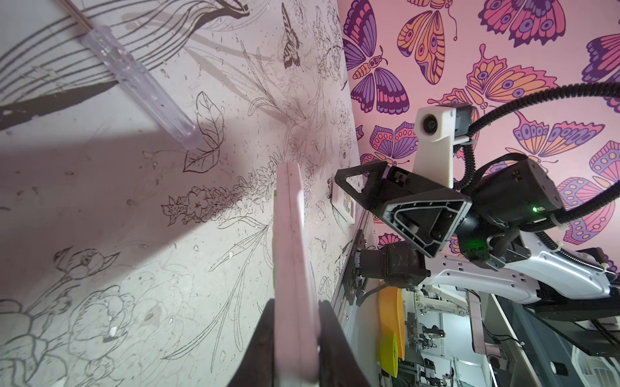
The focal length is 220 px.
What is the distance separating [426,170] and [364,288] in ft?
1.363

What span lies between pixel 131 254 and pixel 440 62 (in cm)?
75.3

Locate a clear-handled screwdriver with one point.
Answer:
(140,76)

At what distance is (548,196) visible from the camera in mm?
218

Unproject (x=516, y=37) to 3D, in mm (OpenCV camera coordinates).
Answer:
(516, -334, 513)

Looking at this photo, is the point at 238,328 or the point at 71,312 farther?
the point at 238,328

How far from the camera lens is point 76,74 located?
112 mm

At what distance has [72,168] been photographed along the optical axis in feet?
0.356

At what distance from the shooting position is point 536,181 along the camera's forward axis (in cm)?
22.1

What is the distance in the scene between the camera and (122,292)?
123 millimetres

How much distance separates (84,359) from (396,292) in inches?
31.87

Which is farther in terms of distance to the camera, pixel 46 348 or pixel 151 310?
pixel 151 310

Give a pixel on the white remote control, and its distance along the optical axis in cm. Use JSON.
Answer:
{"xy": [291, 241], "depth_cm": 10.3}

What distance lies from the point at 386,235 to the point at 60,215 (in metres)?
0.870

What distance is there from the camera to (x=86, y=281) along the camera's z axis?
0.110m

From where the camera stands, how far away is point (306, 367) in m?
0.063

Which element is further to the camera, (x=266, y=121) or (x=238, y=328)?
(x=266, y=121)

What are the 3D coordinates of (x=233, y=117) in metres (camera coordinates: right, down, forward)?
(-0.062, -0.065, 0.211)

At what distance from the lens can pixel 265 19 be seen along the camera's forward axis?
27.2cm
